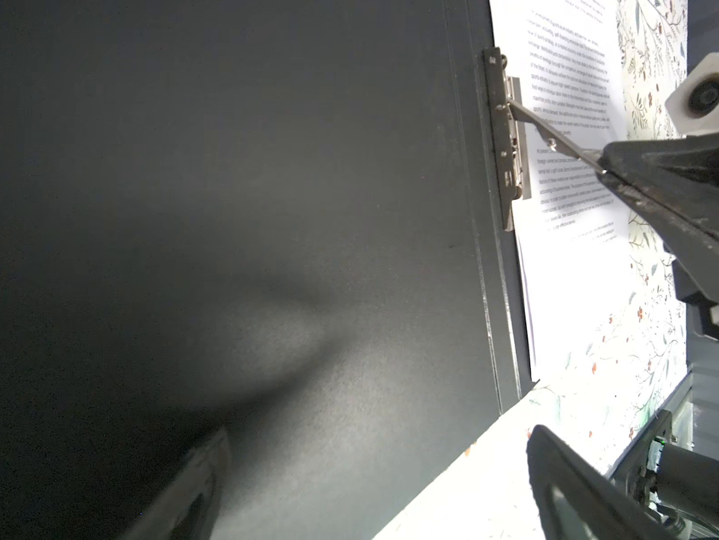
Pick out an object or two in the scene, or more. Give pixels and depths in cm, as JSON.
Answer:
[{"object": "metal spine clip", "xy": [512, 154], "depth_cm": 17.5}]

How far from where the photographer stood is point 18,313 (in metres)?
0.076

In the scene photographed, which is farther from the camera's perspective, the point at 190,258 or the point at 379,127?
the point at 379,127

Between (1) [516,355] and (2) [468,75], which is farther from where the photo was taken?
(1) [516,355]

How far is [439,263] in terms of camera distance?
150 mm

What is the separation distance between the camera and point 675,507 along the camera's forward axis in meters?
0.313

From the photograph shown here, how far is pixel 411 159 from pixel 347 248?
5.2 cm

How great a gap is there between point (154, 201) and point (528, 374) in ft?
0.736

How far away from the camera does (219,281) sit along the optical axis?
0.321ft

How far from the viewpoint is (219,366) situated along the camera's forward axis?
9.9 centimetres

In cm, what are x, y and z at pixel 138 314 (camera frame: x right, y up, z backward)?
(-6.1, -1.1, -8.8)

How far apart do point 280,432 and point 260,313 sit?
0.041 metres

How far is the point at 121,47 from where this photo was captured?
0.276 feet

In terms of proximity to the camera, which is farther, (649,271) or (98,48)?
(649,271)

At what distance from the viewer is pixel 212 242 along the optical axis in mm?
97

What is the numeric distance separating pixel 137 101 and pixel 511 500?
0.272m

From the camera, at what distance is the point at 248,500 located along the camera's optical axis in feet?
0.339

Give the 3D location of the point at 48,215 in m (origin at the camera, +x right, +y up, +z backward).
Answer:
(-0.075, 0.012, -0.078)
